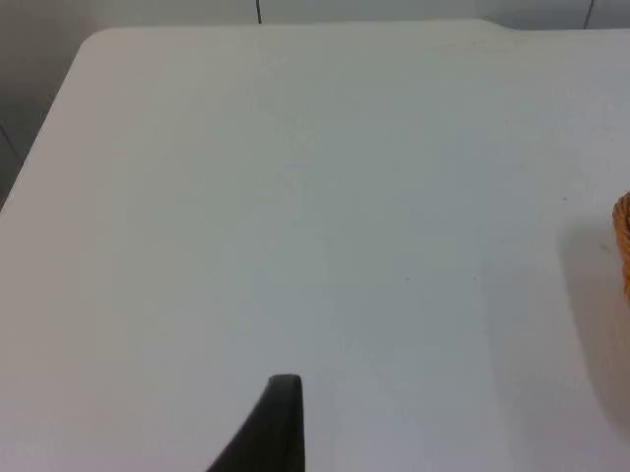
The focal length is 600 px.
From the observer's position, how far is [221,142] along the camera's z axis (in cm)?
61.6

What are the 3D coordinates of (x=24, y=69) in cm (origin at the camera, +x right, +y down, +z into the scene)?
(-39.9, -24.1, 82.6)

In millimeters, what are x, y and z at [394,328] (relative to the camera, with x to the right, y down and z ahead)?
(58, 63, 465)

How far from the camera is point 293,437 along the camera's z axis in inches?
5.31

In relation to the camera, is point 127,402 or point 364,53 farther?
point 364,53

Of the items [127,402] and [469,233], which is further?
[469,233]

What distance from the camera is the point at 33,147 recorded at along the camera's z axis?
2.013 ft

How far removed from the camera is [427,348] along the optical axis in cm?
45.3

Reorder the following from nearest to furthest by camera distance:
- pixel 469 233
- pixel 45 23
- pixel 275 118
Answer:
1. pixel 469 233
2. pixel 275 118
3. pixel 45 23

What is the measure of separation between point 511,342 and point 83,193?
1.316ft

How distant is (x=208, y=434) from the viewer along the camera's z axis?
0.413m

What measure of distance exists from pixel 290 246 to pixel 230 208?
7.3 centimetres

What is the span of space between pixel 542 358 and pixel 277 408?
36.5cm

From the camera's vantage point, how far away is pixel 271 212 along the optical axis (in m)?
0.549

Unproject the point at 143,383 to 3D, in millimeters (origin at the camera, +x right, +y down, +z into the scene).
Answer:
(-126, 99, 438)

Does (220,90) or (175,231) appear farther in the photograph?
(220,90)

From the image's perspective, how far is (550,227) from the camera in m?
0.532

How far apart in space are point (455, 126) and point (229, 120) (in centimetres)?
23.5

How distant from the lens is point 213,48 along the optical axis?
0.731 m

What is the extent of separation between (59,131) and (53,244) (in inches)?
6.31

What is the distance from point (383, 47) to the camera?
0.727 metres

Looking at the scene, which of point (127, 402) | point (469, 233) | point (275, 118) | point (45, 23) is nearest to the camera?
point (127, 402)

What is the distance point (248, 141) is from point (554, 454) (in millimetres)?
397
